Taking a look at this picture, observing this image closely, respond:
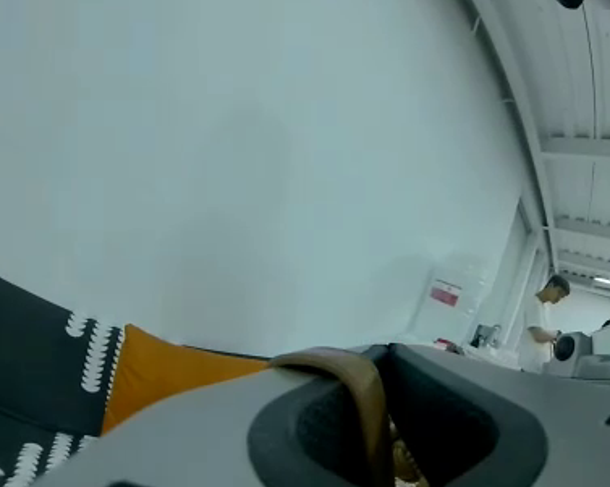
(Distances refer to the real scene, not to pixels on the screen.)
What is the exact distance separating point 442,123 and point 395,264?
83.3 cm

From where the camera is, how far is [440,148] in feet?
3.724

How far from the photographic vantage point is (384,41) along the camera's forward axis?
2.733 feet

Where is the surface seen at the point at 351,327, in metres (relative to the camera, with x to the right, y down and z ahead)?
(0.198, 0.384, 1.079)

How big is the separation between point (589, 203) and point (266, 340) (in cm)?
405.5

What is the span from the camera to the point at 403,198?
42.25 inches

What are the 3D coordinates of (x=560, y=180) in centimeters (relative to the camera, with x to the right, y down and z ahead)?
(309.7, -79.2, 189.0)

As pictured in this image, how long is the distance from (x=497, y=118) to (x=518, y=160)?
29.05 inches

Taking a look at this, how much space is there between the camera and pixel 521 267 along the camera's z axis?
2817mm

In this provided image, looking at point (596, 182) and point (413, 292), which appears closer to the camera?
point (413, 292)

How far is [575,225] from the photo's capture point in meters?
2.287

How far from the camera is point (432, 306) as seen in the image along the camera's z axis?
3.703 ft

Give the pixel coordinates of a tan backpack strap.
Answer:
(358, 400)

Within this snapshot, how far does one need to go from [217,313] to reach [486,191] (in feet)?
6.151

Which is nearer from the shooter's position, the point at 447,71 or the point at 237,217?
the point at 237,217

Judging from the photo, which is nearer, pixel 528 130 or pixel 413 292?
pixel 413 292

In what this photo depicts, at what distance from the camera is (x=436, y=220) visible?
48.57 inches

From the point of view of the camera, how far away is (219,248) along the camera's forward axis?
0.767 metres
